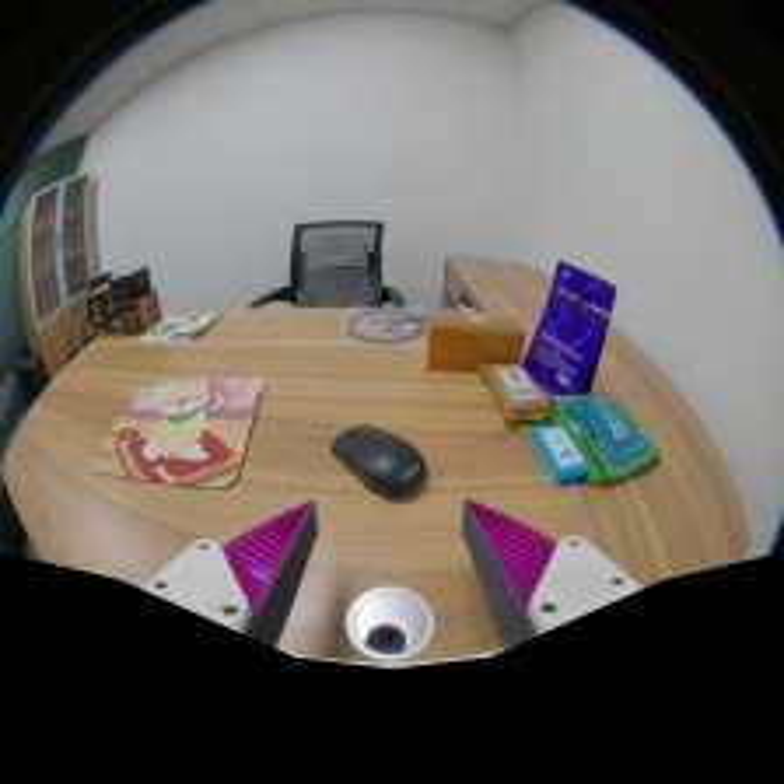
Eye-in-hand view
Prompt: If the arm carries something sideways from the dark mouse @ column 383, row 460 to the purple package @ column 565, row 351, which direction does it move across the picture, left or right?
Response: right

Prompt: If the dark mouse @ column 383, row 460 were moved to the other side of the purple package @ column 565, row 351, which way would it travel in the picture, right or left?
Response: right

